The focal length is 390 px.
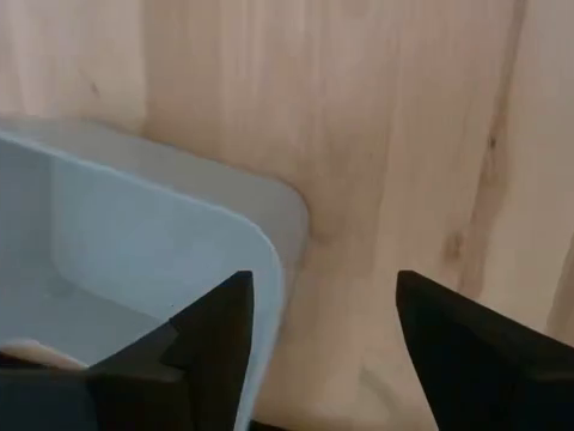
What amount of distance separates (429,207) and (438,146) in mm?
34

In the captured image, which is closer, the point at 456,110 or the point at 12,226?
the point at 456,110

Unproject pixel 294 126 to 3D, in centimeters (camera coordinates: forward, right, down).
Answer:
(22.0, 0.4, -5.0)

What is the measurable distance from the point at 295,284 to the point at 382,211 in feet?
0.24

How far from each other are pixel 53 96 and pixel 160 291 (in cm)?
15.0

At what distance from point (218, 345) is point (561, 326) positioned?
224 mm

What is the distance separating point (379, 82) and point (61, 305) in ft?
0.86

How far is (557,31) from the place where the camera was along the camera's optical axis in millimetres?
174

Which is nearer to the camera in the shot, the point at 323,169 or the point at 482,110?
the point at 482,110

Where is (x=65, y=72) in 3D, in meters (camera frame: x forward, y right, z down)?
(0.249, -0.142, -0.092)

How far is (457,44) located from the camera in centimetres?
18.6

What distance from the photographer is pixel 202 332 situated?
0.224ft

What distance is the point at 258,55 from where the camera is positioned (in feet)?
0.70

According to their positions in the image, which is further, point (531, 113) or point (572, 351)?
point (531, 113)

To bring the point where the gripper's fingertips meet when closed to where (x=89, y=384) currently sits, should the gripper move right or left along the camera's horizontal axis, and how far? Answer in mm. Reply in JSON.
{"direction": "left", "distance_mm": 30}

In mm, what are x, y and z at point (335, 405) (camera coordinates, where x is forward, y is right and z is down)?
(274, 35, 135)

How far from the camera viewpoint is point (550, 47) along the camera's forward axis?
0.579 feet

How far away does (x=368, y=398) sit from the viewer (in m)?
0.26

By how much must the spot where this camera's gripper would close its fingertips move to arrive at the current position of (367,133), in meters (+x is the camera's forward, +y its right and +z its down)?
(0.101, 0.032, -0.065)

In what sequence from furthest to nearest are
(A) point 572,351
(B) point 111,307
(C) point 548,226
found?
(B) point 111,307 → (C) point 548,226 → (A) point 572,351

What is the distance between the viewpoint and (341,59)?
0.20 metres

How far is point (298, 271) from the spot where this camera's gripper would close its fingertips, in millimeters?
135

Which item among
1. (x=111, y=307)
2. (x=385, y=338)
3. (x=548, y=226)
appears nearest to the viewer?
(x=548, y=226)

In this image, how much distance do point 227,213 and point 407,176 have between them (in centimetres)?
10.6

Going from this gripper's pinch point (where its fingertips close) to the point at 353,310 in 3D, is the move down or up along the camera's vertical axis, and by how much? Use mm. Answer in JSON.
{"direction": "down", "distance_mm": 40}

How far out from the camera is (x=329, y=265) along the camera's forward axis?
241mm

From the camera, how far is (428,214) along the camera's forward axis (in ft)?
0.71
